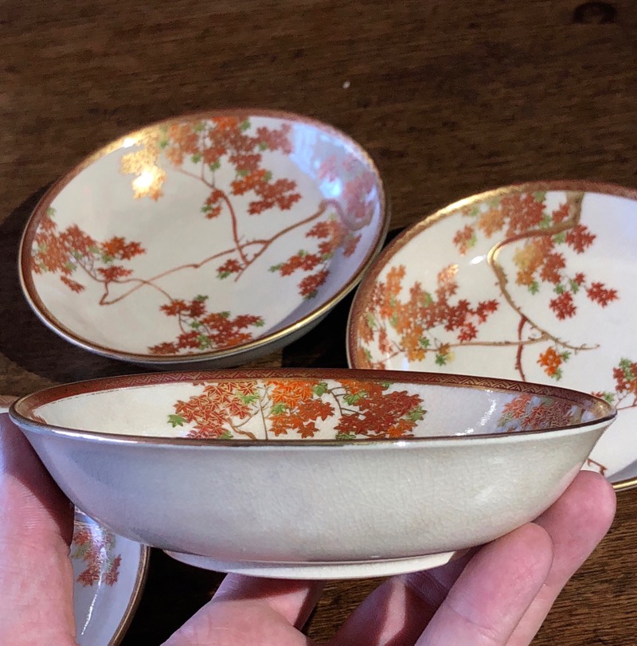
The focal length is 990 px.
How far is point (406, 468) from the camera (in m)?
0.191
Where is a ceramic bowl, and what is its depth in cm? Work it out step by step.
Location: (311, 465)
Opposite edges: (44, 460), (584, 460)
Apparent size = 584 - 44 = 540 px
Real size ≈ 11.2 cm
Distance = focal length × real size / apparent size = 990 × 11.2 / 540 = 20.5 cm
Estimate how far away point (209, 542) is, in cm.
20.4
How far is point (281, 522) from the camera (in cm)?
19.6
